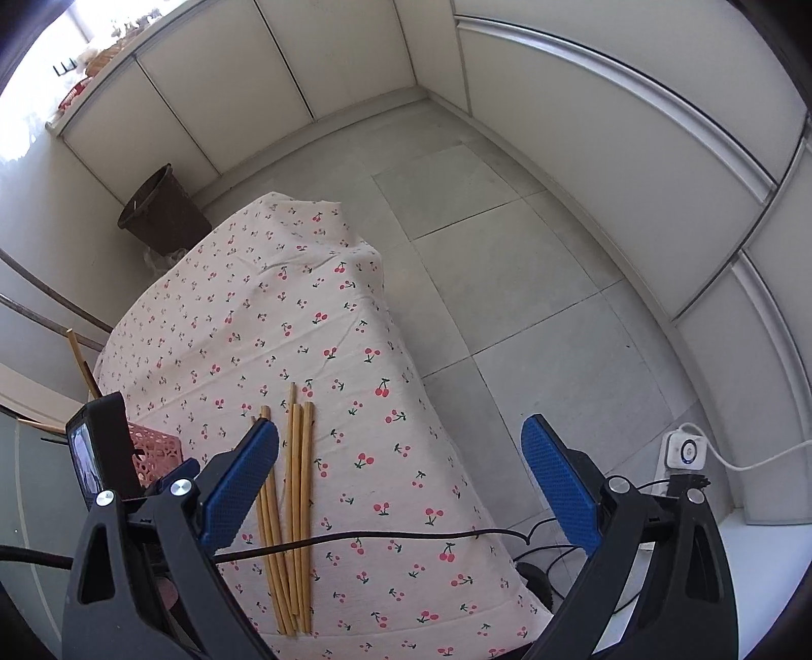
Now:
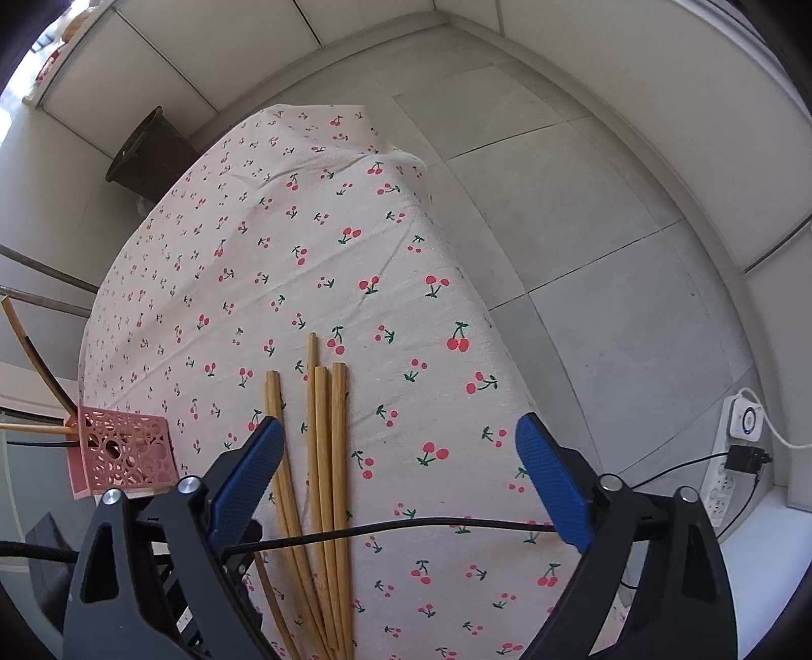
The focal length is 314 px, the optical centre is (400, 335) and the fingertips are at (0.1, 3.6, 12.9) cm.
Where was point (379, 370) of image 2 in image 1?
[334, 407]
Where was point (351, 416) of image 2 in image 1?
[315, 436]
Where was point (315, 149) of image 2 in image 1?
[299, 247]
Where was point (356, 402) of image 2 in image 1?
[318, 427]
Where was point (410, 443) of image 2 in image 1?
[351, 454]
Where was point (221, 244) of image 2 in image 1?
[230, 314]
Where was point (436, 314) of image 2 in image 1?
[370, 373]
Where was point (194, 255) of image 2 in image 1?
[208, 318]
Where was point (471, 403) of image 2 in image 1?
[389, 428]
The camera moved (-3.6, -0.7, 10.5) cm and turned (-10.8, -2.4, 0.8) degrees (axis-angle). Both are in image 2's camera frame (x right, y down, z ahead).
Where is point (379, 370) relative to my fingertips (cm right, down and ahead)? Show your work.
Same point in image 1: (334, 407)
Lens distortion: too large to triangulate
Depth by eye ≈ 18.3 cm
Right of the camera = (x - centre x) * depth / focal length = (379 - 400) * 18.3 / 314 = -1.2 cm
Down from the camera = (y - centre y) * depth / focal length = (370 - 335) * 18.3 / 314 = 2.0 cm
Offset = (right, down, depth) - fingertips = (-1.2, 2.0, 18.3) - (0.1, 3.6, 12.9) = (-1.3, -1.6, 5.4) cm
Between the fingers? no
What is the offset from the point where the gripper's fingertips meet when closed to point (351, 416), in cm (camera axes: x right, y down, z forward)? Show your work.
Same point in image 1: (315, 436)
Lens distortion: too large to triangulate
Depth by eye ≈ 18.1 cm
Right of the camera ≈ -2.9 cm
Down from the camera ≈ 4.8 cm
Offset = (right, down, depth) - fingertips = (-2.9, 4.8, 18.1) - (0.1, 3.6, 12.9) = (-3.0, 1.2, 5.2) cm
Between the fingers? no
